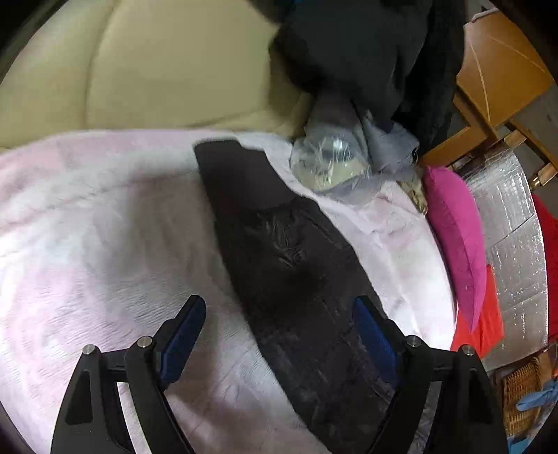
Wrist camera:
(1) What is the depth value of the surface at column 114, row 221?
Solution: The camera is 10.0 centimeters from the surface at column 114, row 221.
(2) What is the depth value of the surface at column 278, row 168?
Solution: The camera is 23.5 centimeters from the surface at column 278, row 168.
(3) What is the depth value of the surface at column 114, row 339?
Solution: The camera is 7.4 centimeters from the surface at column 114, row 339.
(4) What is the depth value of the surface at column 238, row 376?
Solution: The camera is 10.6 centimeters from the surface at column 238, row 376.
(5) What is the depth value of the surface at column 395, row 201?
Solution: The camera is 37.1 centimeters from the surface at column 395, row 201.
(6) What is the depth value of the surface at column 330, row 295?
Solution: The camera is 15.5 centimeters from the surface at column 330, row 295.
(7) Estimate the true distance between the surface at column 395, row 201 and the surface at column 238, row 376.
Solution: Best guess: 39.9 centimeters.
